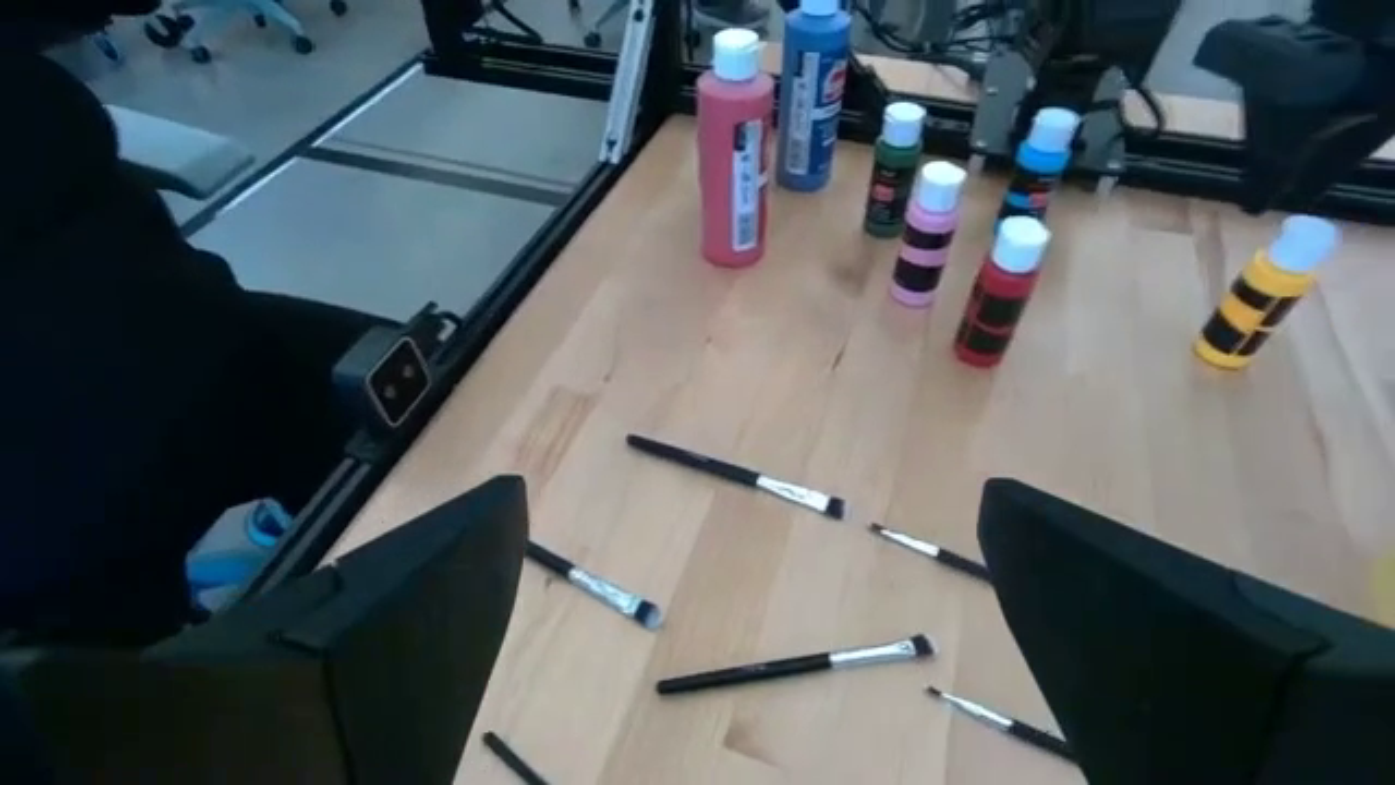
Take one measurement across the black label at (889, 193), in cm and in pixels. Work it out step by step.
True span: about 4.2 cm
Edge pixels: (885, 222), (894, 168)
Span in pixels = sqrt((894 - 885)^2 + (222 - 168)^2) = 55 px
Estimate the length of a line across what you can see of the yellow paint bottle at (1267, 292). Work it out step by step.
True span: about 3.3 cm
Edge pixels: (1243, 272), (1289, 309)
Span in pixels = sqrt((1289 - 1243)^2 + (309 - 272)^2) = 59 px
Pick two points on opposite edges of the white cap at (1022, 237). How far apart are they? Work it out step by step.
True span: about 3.2 cm
Edge pixels: (1013, 271), (1028, 216)
Span in pixels = sqrt((1028 - 1013)^2 + (271 - 216)^2) = 57 px
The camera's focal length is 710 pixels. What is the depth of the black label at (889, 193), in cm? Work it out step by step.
Depth = focal length * true span / span in pixels = 710 * 4.2 / 55 = 54.2 cm
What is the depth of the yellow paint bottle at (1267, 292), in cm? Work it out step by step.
Depth = focal length * true span / span in pixels = 710 * 3.3 / 59 = 39.7 cm
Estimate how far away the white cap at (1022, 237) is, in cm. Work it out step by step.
Depth = focal length * true span / span in pixels = 710 * 3.2 / 57 = 39.9 cm
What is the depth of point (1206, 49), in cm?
32.8
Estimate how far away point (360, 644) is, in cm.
6.2
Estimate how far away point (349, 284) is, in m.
1.818
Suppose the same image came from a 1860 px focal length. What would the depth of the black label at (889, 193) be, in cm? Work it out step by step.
Depth = focal length * true span / span in pixels = 1860 * 4.2 / 55 = 142.0 cm
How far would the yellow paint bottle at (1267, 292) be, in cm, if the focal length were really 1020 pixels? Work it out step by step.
Depth = focal length * true span / span in pixels = 1020 * 3.3 / 59 = 57.1 cm
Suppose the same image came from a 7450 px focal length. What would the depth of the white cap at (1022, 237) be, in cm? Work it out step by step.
Depth = focal length * true span / span in pixels = 7450 * 3.2 / 57 = 418.2 cm
